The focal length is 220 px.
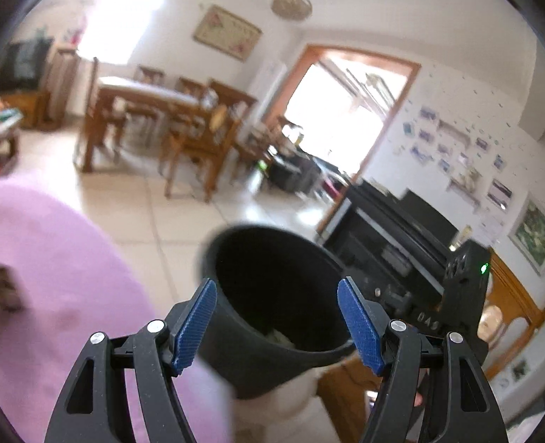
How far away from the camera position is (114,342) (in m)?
0.06

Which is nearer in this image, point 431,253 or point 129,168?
point 431,253

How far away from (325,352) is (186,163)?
252.8 centimetres

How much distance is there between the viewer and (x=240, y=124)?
159.8 cm

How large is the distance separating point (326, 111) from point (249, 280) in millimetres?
4373

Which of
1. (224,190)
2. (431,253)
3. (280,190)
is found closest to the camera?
(431,253)

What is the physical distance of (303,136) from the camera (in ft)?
9.57

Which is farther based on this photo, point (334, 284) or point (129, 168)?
point (129, 168)

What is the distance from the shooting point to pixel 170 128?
2.51 meters

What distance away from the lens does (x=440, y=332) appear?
0.12m

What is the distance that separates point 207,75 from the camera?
102.33 inches

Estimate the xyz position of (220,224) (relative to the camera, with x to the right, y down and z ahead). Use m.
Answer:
(-0.408, 0.024, 1.692)

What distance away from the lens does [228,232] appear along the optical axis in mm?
342

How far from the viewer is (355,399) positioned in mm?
368

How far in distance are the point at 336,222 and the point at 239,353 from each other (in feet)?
6.00

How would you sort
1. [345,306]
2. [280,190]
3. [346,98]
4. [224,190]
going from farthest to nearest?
[346,98]
[280,190]
[224,190]
[345,306]

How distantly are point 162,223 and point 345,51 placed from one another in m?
3.24

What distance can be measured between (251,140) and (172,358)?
327.7cm

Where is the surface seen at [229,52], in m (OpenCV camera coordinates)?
(-0.651, -2.539, 2.499)

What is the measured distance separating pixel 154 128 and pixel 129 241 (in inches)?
83.04

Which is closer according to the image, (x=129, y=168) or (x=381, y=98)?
(x=129, y=168)

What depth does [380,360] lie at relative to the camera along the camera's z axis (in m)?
0.06

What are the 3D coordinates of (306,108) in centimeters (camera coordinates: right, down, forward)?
(62.9, -211.3, 365.9)
